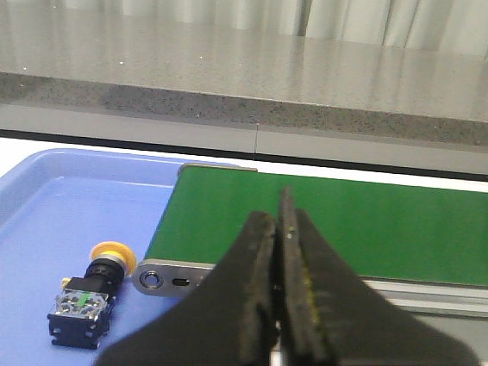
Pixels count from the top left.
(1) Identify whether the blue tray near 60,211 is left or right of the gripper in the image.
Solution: Confirmed: left.
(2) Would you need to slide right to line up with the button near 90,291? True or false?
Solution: false
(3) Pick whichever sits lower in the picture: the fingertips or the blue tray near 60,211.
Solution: In the picture, the fingertips appear lower than the blue tray near 60,211.
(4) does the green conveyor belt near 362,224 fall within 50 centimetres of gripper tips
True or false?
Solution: true
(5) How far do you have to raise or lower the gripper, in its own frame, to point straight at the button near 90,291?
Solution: The up/down offset of the button near 90,291 from the tool axis, in the gripper's own frame, is 13.9 centimetres down.
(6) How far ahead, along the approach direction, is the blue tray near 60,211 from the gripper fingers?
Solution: Around 29.8 centimetres to go.
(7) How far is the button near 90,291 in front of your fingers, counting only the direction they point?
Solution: Around 15.9 centimetres to go.
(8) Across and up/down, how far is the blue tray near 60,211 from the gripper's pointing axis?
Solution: The alignment correction needed for the blue tray near 60,211 in the tool frame is 22.0 centimetres to the left and 15.2 centimetres down.
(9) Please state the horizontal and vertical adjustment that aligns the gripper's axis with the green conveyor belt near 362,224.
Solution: Move the gripper 7.7 centimetres to the right and 12.1 centimetres down.
